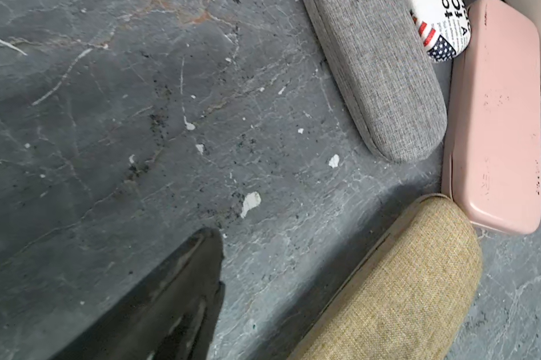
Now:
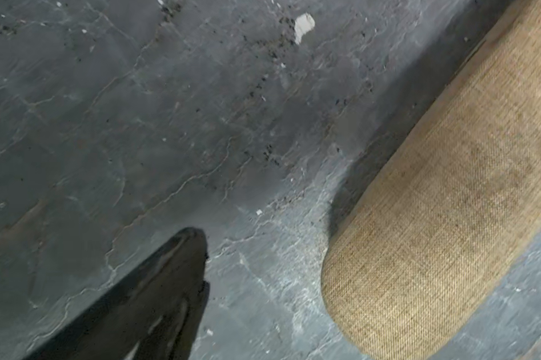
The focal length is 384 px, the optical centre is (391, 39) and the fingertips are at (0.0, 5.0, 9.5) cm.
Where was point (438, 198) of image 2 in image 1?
out of view
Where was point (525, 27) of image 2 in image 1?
[419, 226]
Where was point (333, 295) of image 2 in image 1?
out of view
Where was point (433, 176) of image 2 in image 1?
[346, 347]
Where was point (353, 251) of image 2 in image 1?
out of view
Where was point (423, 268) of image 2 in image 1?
out of view
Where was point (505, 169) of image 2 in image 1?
[400, 342]
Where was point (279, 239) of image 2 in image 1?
out of view
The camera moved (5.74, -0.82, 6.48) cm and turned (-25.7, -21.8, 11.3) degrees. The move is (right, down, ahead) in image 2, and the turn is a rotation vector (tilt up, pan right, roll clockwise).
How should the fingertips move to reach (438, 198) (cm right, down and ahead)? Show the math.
In image 1: out of view, so can't triangulate
Depth ≈ 14.4 cm
Right of the camera ≈ 1.8 cm
Down from the camera ≈ 5.6 cm
From the fingertips = (right, down, depth) - fingertips = (1.8, 5.6, 14.4) - (0.0, 5.0, 9.5) = (1.8, 0.6, 4.9) cm
Is that point where the fingertips would close? no
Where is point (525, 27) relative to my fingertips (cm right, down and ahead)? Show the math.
In image 1: (419, 226)
Lens distortion: small
Corrected for the turn = (419, 226) rotated by (25.7, 21.8, -11.3) degrees = (589, 26)
Parallax in x = 589 - 525 = 64 px
Pixels from centre = 589 - 391 = 198 px
Depth = (focal length * move right - pixels from centre * move ahead) / parallax = (384 * 5.74 - 198 * 6.48) / 64 = (2204.16 - 1283.04) / 64 = 921.12 / 64 = 14.4 cm
Right of the camera = (x - centre x) * depth / focal length = (525 - 391) * 14.4 / 384 = 5.0 cm
Down from the camera = (y - centre y) * depth / focal length = (27 - 39) * 14.4 / 384 = -0.5 cm
From the fingertips = (right, down, depth) - fingertips = (5.0, -0.5, 14.4) - (0.0, 5.0, 9.5) = (5.0, -5.5, 4.9) cm
Is that point where the fingertips would close? no
